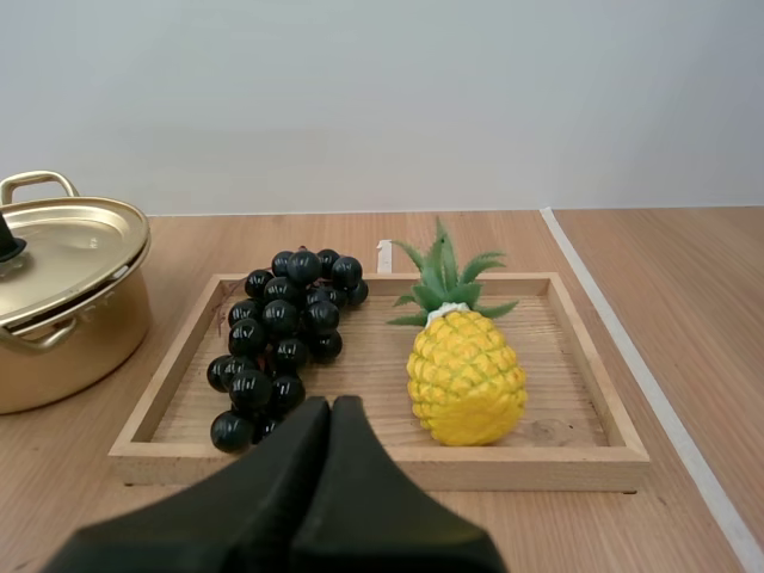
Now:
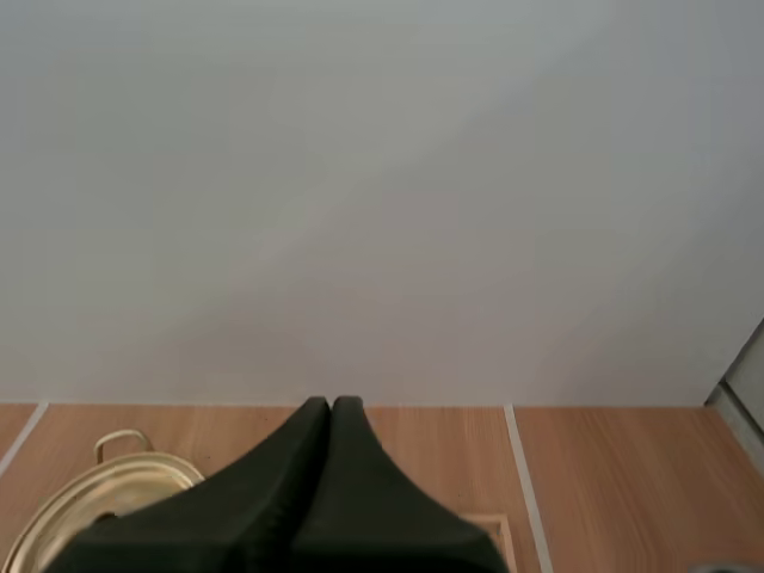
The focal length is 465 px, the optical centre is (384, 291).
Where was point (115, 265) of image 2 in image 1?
out of view
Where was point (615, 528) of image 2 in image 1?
[707, 300]
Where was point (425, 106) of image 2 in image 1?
out of view
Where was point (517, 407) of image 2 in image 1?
[556, 210]
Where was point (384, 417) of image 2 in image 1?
[389, 219]
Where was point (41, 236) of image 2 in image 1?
out of view
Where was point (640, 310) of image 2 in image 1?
[725, 20]
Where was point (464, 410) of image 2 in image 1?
[490, 213]
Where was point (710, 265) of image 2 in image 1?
out of view
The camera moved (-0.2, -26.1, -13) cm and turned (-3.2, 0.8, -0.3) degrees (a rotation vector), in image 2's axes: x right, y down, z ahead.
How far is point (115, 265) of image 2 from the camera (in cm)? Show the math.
Same point in image 1: out of view, so can't triangulate
Depth ≈ 46.3 cm
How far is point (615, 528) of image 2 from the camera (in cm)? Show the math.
Same point in image 1: (707, 300)
Lens distortion: small
With the camera's turn undone = (707, 300) rotated by (3.2, -0.8, 0.3) degrees = (698, 276)
Disparity in y = 276 - 528 = -252 px
Pixels from centre = 276 - 291 = -15 px
Depth = (focal length × move down - pixels from centre × move ahead) / disparity = (465 × (-26.1) - (-15) × (-13)) / (-252) = (-12136.5 - 195) / (-252) = -12331.5 / (-252) = 48.9 cm
